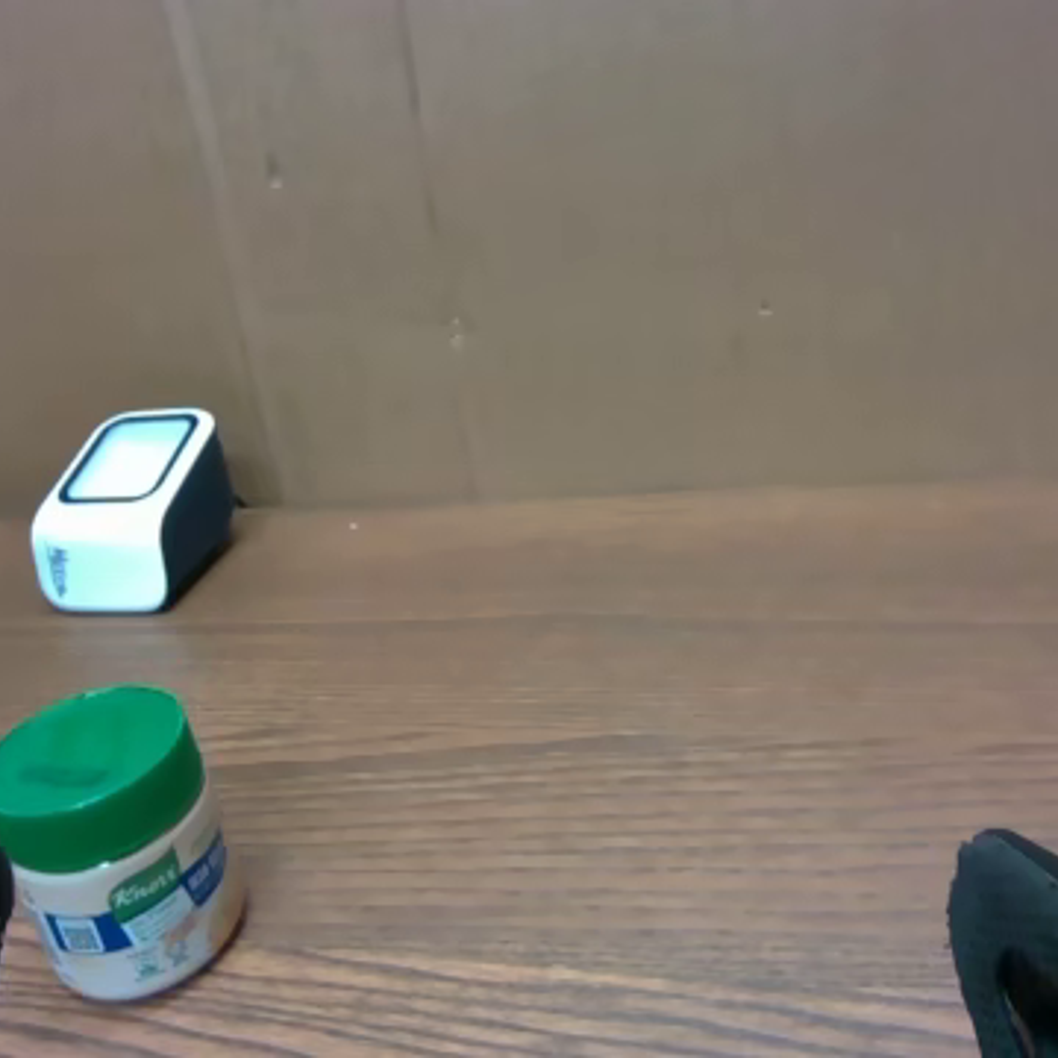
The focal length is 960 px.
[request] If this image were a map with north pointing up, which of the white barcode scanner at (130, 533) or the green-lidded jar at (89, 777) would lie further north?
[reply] the white barcode scanner
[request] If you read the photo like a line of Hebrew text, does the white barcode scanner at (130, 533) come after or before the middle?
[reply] after
